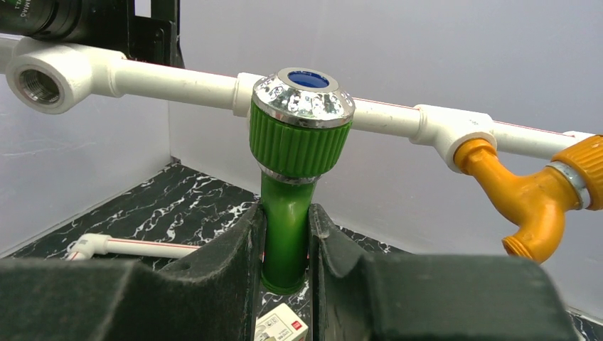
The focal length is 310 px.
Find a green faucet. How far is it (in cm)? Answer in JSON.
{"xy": [302, 108], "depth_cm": 10.2}
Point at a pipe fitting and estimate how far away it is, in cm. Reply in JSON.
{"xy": [449, 126], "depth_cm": 23.7}
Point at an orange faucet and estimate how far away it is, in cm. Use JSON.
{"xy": [532, 199], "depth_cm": 17.3}
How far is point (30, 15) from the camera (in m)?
0.170
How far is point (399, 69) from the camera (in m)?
0.583
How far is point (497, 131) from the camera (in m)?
0.257
